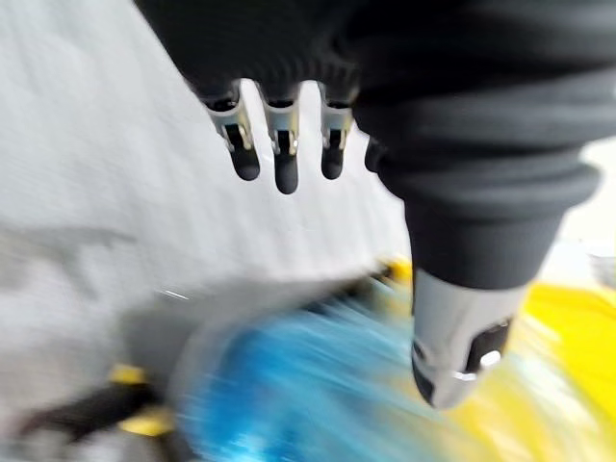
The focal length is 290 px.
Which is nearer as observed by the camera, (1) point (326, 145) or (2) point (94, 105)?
(1) point (326, 145)

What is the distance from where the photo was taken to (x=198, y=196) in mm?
593

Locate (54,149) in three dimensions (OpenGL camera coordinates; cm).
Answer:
(-40.5, 13.9, -44.2)

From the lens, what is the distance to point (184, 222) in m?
0.566

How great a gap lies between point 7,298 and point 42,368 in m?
0.108

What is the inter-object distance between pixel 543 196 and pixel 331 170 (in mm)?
144

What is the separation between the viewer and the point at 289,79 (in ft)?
0.224

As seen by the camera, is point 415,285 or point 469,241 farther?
point 415,285

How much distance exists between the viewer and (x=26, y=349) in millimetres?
393

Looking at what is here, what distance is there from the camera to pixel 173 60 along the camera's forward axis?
66 millimetres

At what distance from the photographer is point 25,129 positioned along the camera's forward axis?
42.1cm

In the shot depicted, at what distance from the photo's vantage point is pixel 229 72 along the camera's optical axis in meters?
0.068

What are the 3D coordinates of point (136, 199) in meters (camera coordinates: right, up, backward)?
(-0.321, 0.071, -0.513)

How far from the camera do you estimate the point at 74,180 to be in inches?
17.94

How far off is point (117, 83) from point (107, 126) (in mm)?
86

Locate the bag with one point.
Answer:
(308, 405)

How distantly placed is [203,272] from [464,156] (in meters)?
0.598

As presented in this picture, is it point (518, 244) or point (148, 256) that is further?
point (148, 256)
